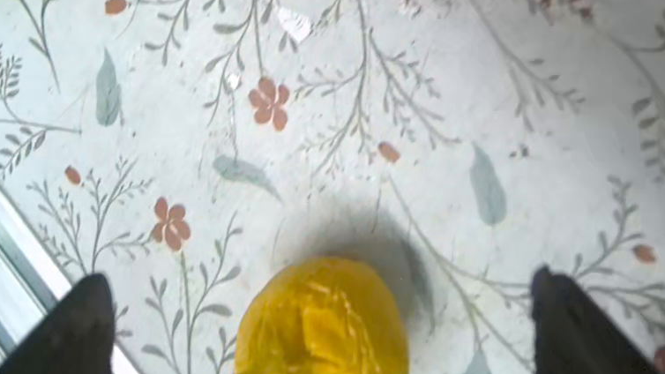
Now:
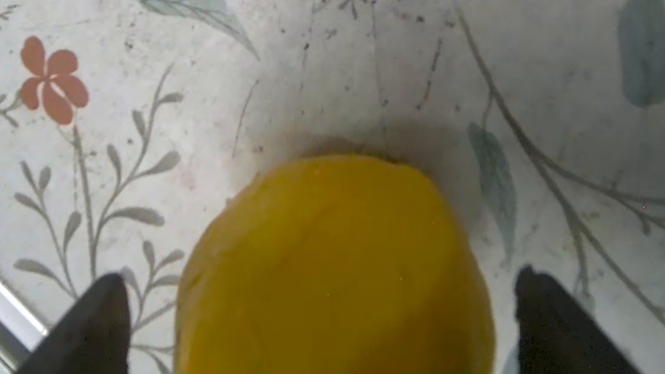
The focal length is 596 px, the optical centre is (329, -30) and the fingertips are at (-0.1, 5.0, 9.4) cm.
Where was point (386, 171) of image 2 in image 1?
[348, 265]
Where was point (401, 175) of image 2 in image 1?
[357, 267]
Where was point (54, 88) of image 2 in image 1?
[171, 228]
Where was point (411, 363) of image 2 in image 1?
out of view
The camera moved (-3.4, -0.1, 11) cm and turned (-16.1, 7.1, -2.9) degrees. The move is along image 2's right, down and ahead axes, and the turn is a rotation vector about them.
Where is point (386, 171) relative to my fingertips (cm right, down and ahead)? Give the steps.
Match in image 1: (348, 265)
Lens distortion: small
With the camera's turn undone = (348, 265) rotated by (16.1, -7.1, 2.9) degrees = (265, 77)
Shift in x = 265 - 386 = -121 px
Pixels from centre = 265 - 329 = -64 px
Depth = (focal length * move right - pixels from centre * move ahead) / shift = (596 * (-3.4) - (-64) * 11) / (-121) = (-2026.4 - (-704)) / (-121) = -1322.4 / (-121) = 10.9 cm
Right of the camera: about 1.1 cm
Down from the camera: about 3.5 cm
Offset = (right, down, depth) - fingertips = (1.1, 3.5, 10.9) - (-0.1, 5.0, 9.4) = (1.2, -1.5, 1.5) cm
Between the fingers? no
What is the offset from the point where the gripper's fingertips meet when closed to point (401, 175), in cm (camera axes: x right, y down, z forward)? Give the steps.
Match in image 1: (357, 267)
Lens distortion: small
With the camera's turn undone = (357, 267) rotated by (16.1, -7.1, 2.9) degrees = (274, 79)
Shift in x = 274 - 401 = -127 px
Pixels from centre = 274 - 329 = -55 px
Depth = (focal length * move right - pixels from centre * move ahead) / shift = (596 * (-3.4) - (-55) * 11) / (-127) = (-2026.4 - (-605)) / (-127) = -1421.4 / (-127) = 11.2 cm
Right of the camera: about 1.4 cm
Down from the camera: about 3.6 cm
Offset = (right, down, depth) - fingertips = (1.4, 3.6, 11.2) - (-0.1, 5.0, 9.4) = (1.5, -1.4, 1.8) cm
Between the fingers? no
